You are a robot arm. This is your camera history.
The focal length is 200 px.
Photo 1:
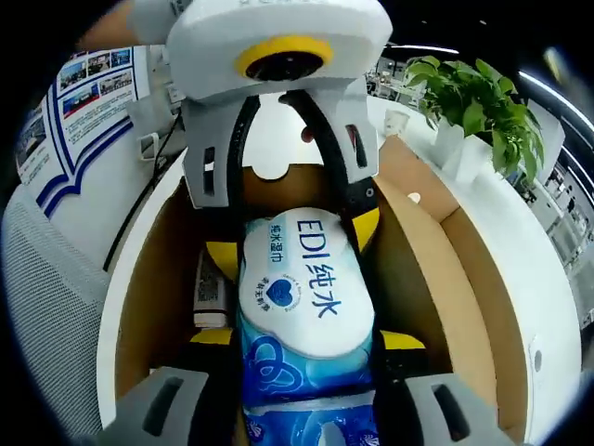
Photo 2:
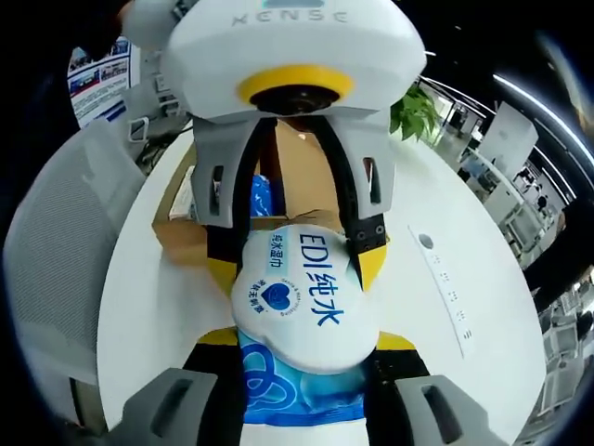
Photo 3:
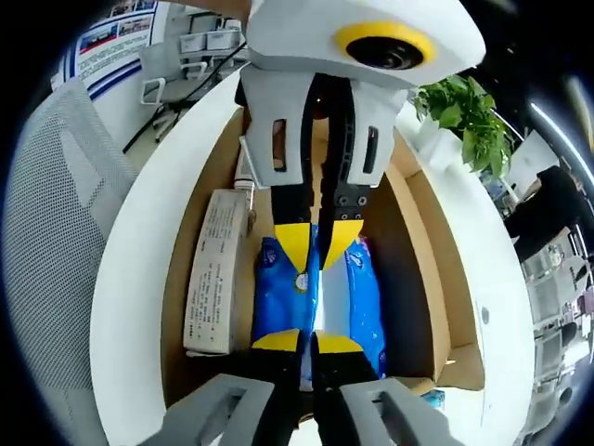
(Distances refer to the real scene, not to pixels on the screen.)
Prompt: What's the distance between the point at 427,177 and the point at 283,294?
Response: 46.0 centimetres

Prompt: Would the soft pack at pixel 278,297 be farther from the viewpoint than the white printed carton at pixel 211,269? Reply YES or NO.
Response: YES

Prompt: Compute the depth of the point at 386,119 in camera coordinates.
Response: 8.3 centimetres

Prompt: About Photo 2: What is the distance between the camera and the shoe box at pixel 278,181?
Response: 25.8 centimetres

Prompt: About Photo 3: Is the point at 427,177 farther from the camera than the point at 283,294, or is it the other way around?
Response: The point at 427,177

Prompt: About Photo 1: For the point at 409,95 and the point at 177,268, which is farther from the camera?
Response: The point at 409,95

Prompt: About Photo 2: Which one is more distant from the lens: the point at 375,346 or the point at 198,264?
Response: The point at 198,264

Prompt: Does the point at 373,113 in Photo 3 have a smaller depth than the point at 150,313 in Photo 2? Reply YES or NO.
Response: YES

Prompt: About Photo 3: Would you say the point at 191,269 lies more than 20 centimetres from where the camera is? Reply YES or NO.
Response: NO

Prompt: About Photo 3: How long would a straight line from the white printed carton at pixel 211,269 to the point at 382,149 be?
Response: 12.0 centimetres

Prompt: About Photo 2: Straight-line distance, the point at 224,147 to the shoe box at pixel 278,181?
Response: 17.8 centimetres

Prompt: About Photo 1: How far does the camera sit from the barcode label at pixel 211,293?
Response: 13.4 centimetres

